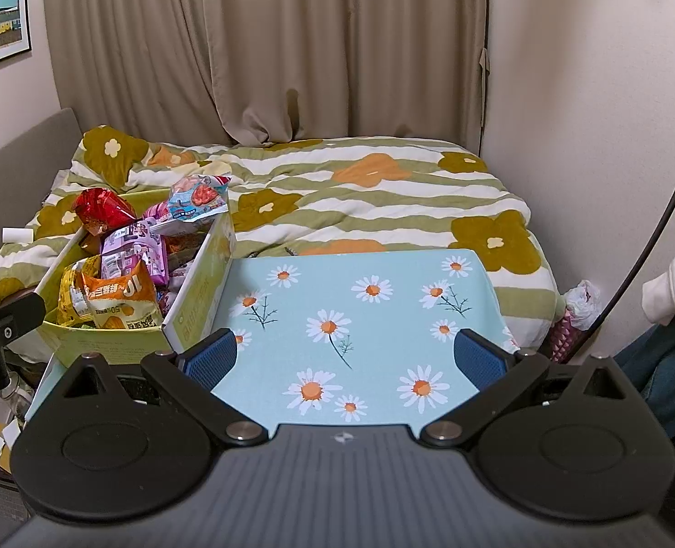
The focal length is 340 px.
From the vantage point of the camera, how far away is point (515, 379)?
74 millimetres

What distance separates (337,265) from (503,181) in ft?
3.70

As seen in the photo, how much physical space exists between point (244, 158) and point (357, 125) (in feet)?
1.96

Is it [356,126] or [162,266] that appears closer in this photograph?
[162,266]

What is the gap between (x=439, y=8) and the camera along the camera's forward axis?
43.31 inches

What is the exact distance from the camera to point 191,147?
1444 millimetres

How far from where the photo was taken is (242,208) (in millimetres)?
1081

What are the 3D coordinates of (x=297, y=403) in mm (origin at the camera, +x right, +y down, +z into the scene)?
(-47, 153, 381)

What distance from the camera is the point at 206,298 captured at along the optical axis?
43.1 cm

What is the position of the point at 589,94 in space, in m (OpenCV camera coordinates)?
(0.730, -0.506, 0.675)

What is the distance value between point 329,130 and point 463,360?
5.084 feet

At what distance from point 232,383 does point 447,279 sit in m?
0.36

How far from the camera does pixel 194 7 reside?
40.35 inches

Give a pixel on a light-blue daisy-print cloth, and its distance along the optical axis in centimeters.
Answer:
[365, 317], 47.8 centimeters

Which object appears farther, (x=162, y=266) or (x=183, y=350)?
(x=162, y=266)

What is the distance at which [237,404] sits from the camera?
0.38m

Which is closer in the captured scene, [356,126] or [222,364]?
[222,364]

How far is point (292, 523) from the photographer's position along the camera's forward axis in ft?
0.13
